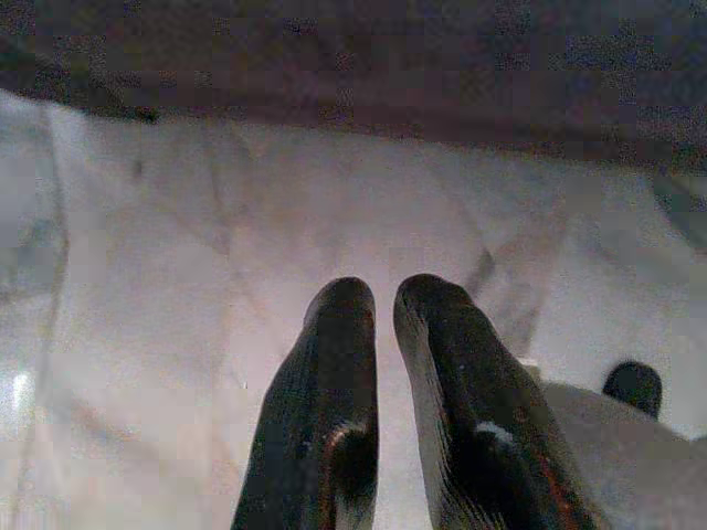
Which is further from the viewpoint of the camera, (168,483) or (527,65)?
(168,483)

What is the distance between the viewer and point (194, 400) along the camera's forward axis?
66.8 centimetres

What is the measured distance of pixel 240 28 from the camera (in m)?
0.319

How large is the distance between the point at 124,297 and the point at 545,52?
0.651 metres

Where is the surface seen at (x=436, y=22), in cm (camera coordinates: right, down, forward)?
(5.4, -16.5, 30.2)

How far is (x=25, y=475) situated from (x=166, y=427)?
0.222m

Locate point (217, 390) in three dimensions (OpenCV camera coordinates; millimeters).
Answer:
(-211, 190, 667)

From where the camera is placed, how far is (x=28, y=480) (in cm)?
65.7

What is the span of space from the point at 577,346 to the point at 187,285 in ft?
1.922

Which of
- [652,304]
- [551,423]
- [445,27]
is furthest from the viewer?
[652,304]

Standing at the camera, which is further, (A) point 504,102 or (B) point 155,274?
(B) point 155,274

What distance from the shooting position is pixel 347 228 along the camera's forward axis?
0.674 meters

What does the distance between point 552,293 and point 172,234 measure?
581 millimetres

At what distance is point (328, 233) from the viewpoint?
2.212 feet

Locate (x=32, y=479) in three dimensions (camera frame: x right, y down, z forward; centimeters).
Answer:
(-48.3, 32.0, 65.6)

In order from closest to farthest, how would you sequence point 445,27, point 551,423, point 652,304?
point 551,423, point 445,27, point 652,304

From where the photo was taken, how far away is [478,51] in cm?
31.7

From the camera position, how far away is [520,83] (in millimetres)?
337

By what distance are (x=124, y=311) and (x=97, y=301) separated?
0.157 feet

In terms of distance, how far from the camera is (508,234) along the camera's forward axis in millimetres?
654

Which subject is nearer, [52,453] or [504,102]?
[504,102]

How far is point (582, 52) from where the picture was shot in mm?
307

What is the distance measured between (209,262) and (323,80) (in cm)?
39.9
